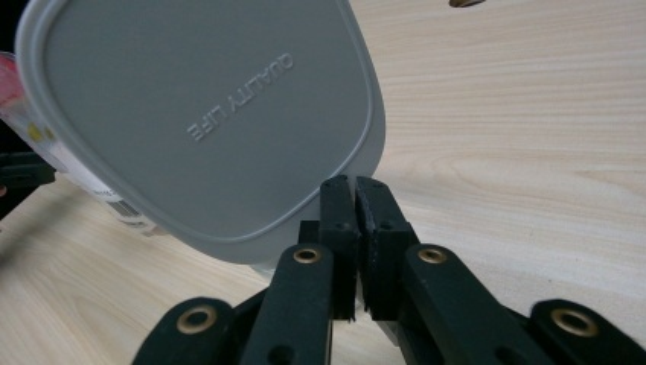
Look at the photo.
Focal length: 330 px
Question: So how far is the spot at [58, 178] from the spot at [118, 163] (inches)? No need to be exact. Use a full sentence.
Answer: Taking depth into account, the spot at [58, 178] and the spot at [118, 163] are 21 inches apart.

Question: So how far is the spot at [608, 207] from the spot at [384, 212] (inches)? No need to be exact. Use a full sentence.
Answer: Taking depth into account, the spot at [608, 207] and the spot at [384, 212] are 6 inches apart.

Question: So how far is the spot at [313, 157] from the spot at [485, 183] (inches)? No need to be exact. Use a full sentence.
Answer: Taking depth into account, the spot at [313, 157] and the spot at [485, 183] are 6 inches apart.

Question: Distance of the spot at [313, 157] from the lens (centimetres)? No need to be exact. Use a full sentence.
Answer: From the viewpoint of this photo, the spot at [313, 157] is 11 centimetres away.

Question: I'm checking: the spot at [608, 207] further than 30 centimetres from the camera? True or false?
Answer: False.

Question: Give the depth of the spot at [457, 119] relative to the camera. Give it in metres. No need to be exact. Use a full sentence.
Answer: The z-distance from the camera to the spot at [457, 119] is 0.25 metres.

